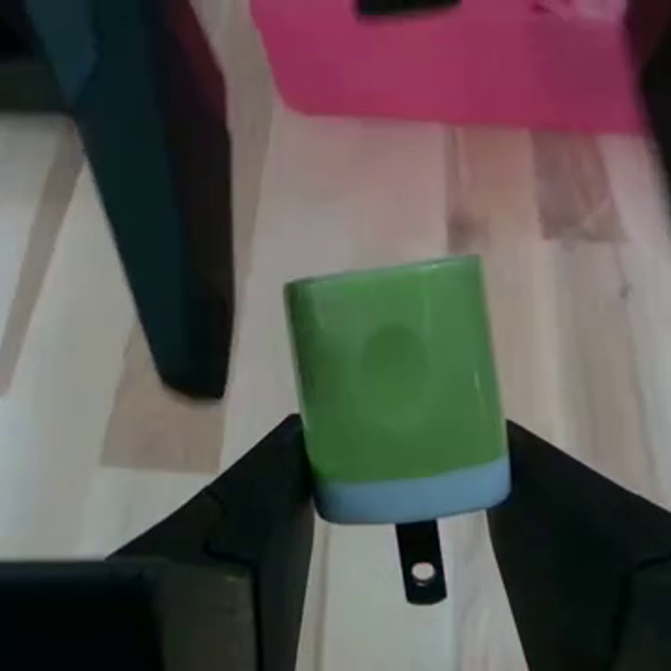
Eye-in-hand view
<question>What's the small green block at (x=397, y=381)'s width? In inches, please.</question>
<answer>I'd put it at 1.0 inches.</answer>
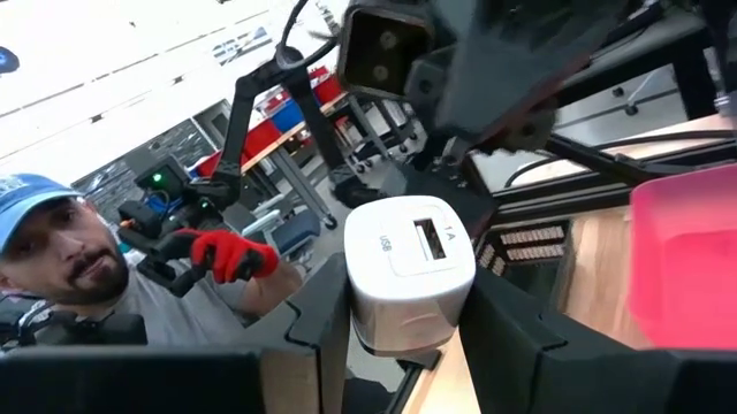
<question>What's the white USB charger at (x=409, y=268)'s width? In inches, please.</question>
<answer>I'd put it at 1.1 inches.</answer>
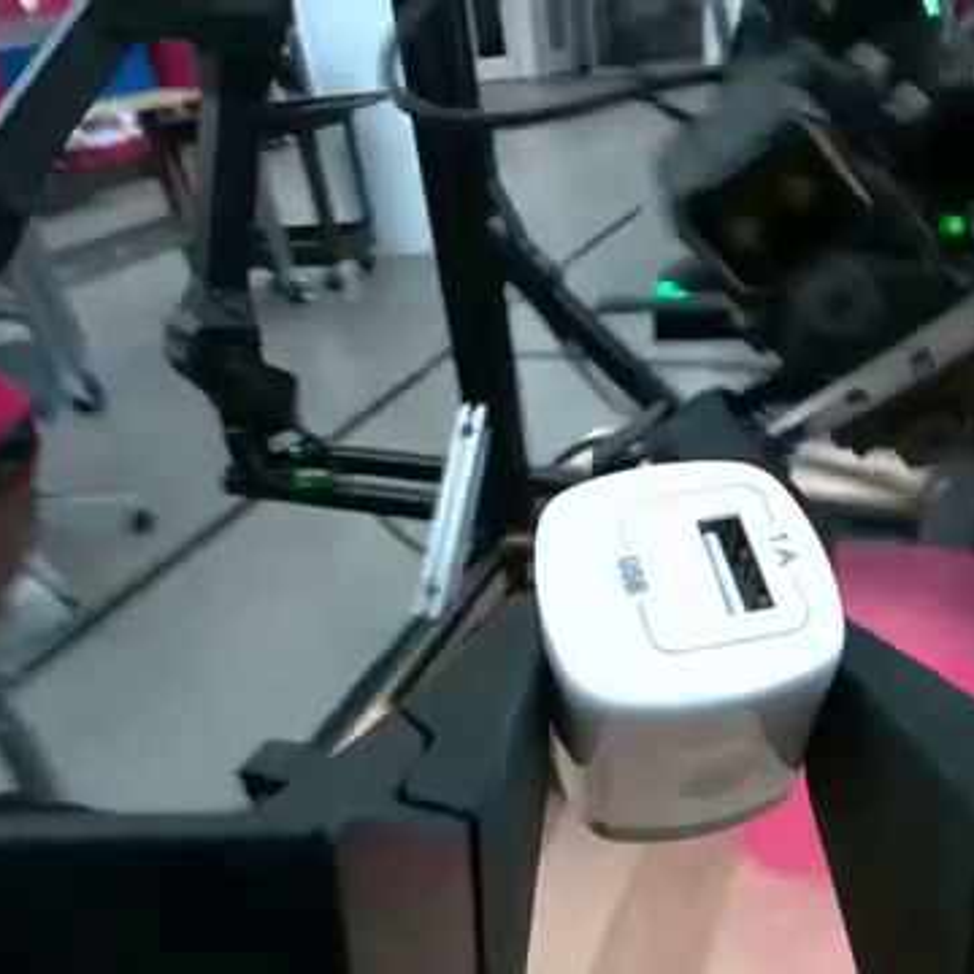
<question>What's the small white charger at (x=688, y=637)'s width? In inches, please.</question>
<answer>I'd put it at 1.1 inches.</answer>
